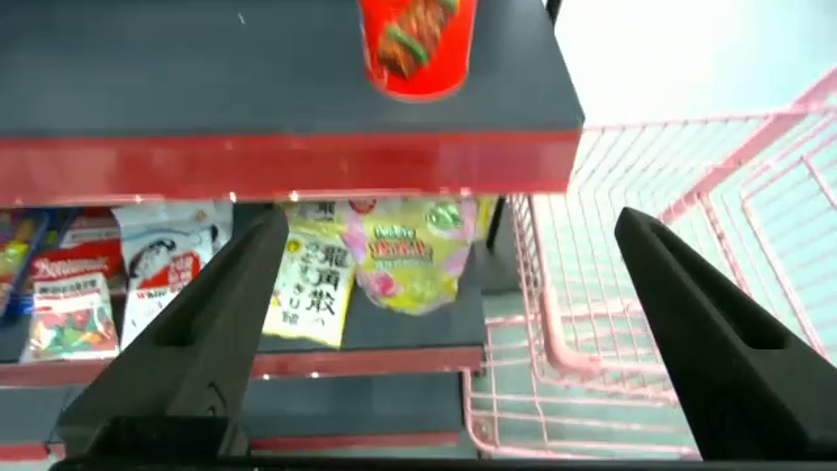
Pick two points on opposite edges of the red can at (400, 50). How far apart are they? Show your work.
Physical span ≈ 5.9 cm
Opposite edges: (364, 50), (468, 50)
Span in the image = 468 - 364 = 104 px
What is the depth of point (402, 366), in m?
0.64
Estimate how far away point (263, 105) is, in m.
0.25
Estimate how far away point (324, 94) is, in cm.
25.6
